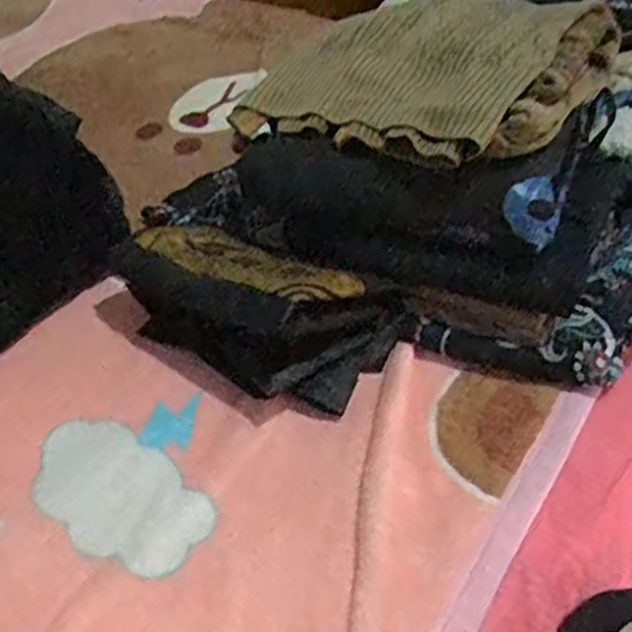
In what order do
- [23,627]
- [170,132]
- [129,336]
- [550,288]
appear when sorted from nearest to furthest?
[23,627]
[550,288]
[129,336]
[170,132]

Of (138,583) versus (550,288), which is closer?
(138,583)

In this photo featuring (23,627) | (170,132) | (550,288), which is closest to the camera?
(23,627)

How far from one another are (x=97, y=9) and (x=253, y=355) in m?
0.747

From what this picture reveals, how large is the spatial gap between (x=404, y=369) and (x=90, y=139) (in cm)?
48.2

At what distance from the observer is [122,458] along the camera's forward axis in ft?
1.544

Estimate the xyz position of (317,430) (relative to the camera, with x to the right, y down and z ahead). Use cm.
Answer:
(0.1, 7.4, 48.8)

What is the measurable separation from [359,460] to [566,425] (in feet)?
0.449

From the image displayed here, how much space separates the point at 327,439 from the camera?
48.2 centimetres

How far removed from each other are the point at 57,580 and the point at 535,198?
1.160 ft

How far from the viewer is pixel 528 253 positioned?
1.551 feet

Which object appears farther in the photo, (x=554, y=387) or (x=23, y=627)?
(x=554, y=387)

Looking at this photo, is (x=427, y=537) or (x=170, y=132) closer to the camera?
(x=427, y=537)

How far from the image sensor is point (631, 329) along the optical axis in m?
0.509

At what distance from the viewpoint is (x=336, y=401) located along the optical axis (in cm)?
49.2

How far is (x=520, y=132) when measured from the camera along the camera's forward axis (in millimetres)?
452

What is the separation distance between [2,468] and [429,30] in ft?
1.322

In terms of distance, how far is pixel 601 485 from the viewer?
0.464 m

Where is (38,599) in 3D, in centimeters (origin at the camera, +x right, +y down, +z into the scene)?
(-14.8, 15.1, 40.0)

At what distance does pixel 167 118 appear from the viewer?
81.9 cm

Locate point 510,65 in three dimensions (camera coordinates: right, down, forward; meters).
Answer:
(0.122, -0.157, 0.469)

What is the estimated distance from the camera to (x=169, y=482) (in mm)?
457

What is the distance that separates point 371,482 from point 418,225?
0.548 ft
